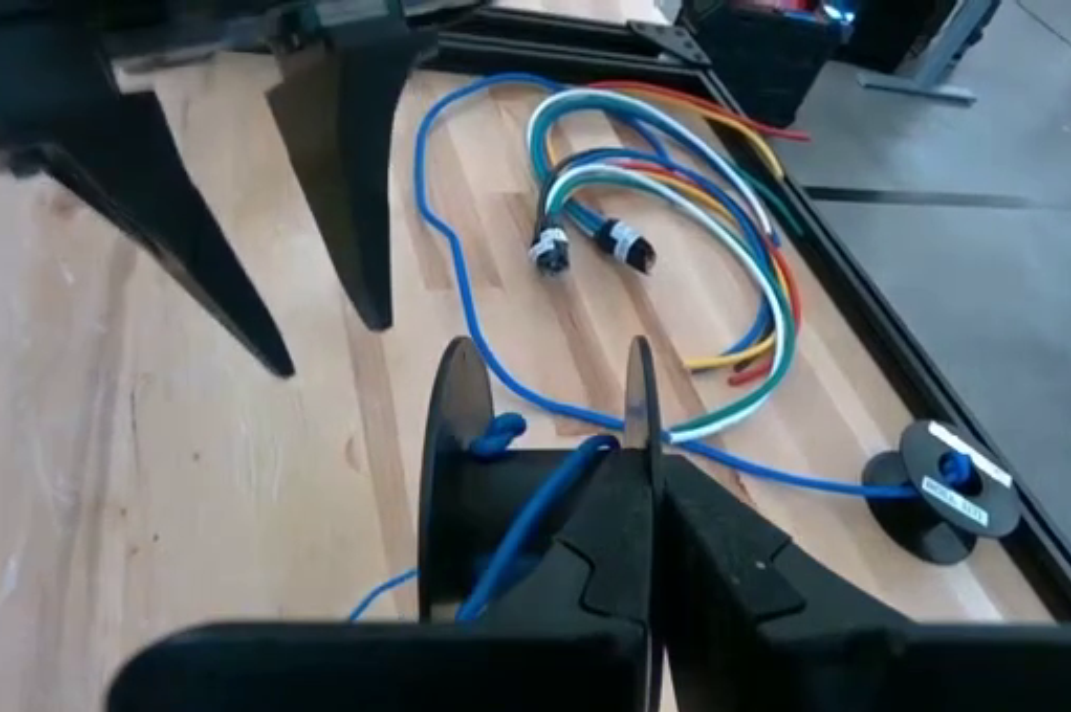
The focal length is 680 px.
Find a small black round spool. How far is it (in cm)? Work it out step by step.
Location: (935, 522)
Edge pixels: (891, 537), (985, 457)
Apparent size = √((985 - 891)² + (537 - 457)²) = 123 px
Actual size ≈ 6.7 cm
Depth = focal length · actual size / apparent size = 680 · 6.7 / 123 = 37.0 cm
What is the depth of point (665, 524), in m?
0.085
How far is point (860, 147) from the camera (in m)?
2.477
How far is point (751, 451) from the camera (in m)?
0.355
